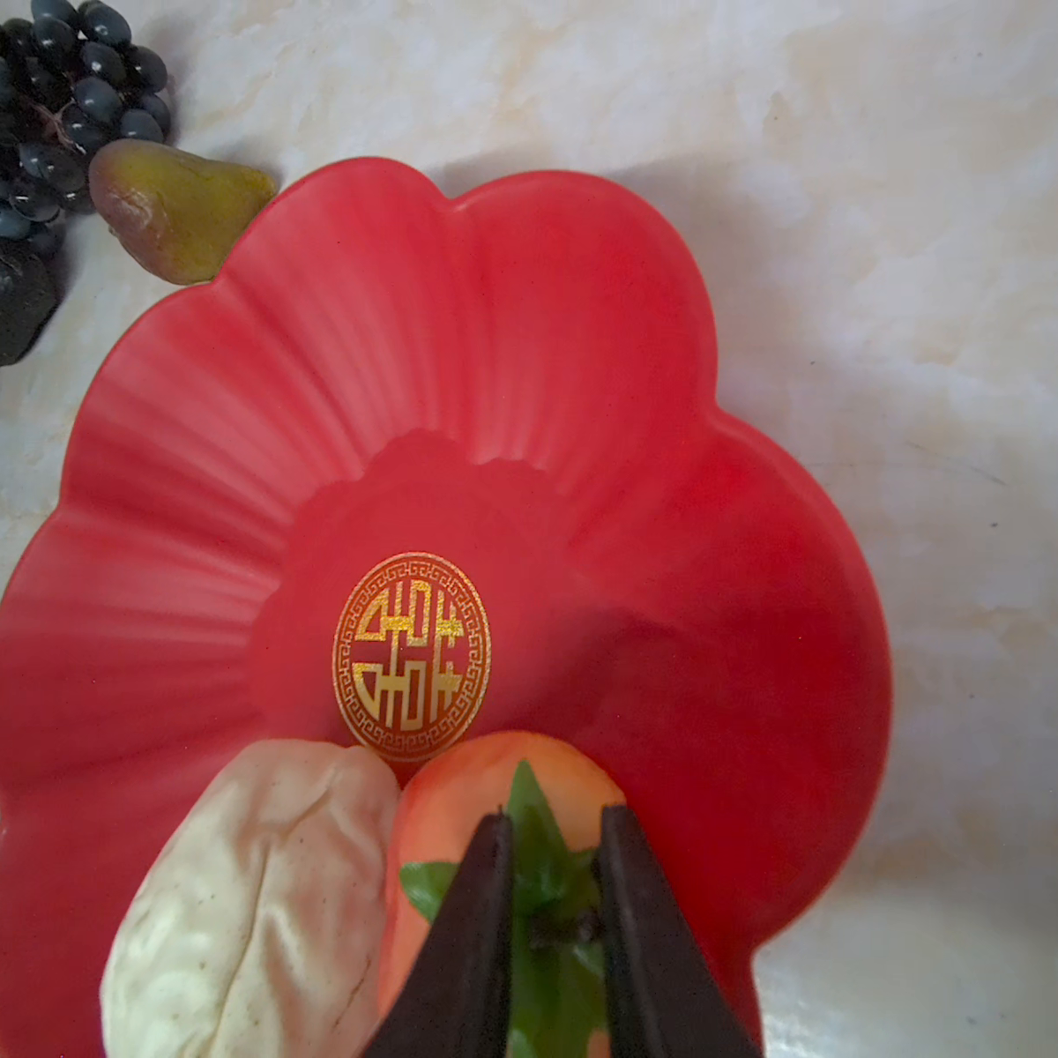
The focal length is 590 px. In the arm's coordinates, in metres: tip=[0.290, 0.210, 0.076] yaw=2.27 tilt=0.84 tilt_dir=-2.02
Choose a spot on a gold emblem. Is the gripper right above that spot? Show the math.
Gold emblem: pixel (411, 655)
Spot straight below the gripper: (560, 847)
Gap right in the picture: about -0.079 m
Gap up in the picture: about 0.032 m
Picture right, in the arm's axes = (cos(yaw), sin(yaw)) = (cos(2.27), sin(2.27)) = (-0.644, 0.765)
Picture up, in the arm's axes = (-sin(yaw), cos(yaw)) = (-0.765, -0.644)
Move = gap right * picture right + gap up * picture up = -0.079 * (-0.644, 0.765) + 0.032 * (-0.765, -0.644) = (0.026, -0.081) m
Target = tip + move = (0.290, 0.210) + (0.026, -0.081) = (0.316, 0.129) m
Length of the move = sqrt(0.026^2 + (-0.081)^2) = 0.085 m
Lined up (within 0.02 m)? 0.085 >= 0.02, so no
